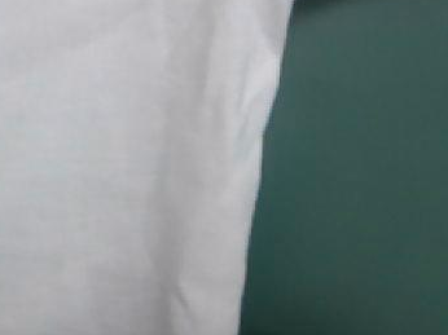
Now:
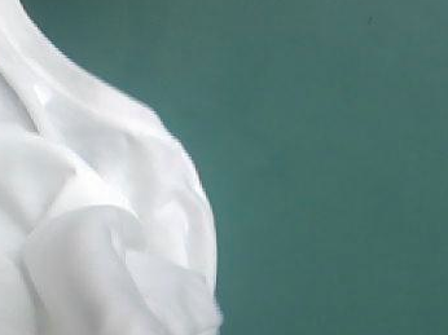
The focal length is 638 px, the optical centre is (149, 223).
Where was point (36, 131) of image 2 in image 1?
out of view
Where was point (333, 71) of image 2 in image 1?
out of view
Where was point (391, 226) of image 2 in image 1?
out of view
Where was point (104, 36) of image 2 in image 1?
out of view
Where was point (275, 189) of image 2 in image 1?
out of view
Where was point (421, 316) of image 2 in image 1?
out of view
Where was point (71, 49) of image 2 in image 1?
out of view
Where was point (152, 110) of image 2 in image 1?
out of view
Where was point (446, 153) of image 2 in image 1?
out of view
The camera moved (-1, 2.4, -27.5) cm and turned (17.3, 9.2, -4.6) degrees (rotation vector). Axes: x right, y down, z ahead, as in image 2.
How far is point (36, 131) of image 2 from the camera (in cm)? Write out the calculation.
Same point in image 1: out of view, so can't triangulate
Depth by eye ≈ 41.3 cm
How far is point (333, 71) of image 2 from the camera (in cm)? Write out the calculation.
Same point in image 1: out of view, so can't triangulate
Depth by eye ≈ 44.9 cm
